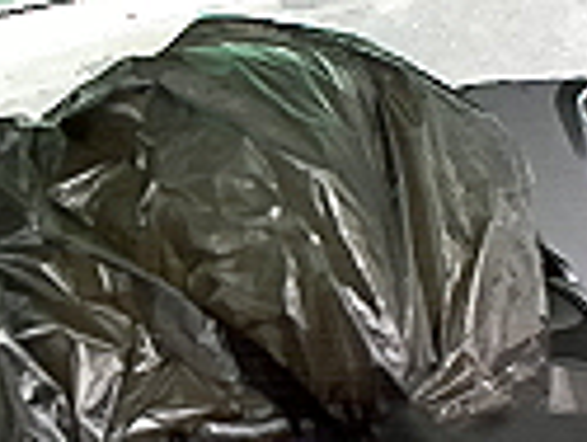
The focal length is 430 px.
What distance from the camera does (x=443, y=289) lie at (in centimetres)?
13.4

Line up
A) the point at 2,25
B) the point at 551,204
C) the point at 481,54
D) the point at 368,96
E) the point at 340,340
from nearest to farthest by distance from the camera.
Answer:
the point at 340,340
the point at 368,96
the point at 551,204
the point at 2,25
the point at 481,54

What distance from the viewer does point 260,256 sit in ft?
0.410

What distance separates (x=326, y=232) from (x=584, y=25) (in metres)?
1.320

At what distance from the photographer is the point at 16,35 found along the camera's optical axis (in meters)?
0.690

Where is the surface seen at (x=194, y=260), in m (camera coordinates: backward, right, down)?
(-0.128, -0.030, 0.012)

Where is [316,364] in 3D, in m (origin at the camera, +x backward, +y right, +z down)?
(-0.120, 0.006, 0.040)

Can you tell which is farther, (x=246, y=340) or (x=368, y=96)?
(x=368, y=96)

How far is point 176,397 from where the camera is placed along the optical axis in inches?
4.91

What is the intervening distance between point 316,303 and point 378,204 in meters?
0.038

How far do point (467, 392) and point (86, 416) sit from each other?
0.112 m

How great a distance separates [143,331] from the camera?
128 millimetres

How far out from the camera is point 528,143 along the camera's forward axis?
21.90 inches

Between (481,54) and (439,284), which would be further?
(481,54)

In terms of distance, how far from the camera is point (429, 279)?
0.134m

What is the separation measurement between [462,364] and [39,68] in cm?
80.1

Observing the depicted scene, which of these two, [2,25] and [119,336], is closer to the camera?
[119,336]

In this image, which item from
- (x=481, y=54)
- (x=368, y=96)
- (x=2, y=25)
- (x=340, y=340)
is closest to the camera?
(x=340, y=340)

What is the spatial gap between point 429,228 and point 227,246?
0.065 m

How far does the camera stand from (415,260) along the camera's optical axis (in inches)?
5.31

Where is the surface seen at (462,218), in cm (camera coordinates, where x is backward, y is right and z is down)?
(-14.5, 5.5, -0.1)

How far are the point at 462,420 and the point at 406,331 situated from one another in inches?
1.22

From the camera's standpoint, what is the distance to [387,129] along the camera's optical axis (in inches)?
6.25
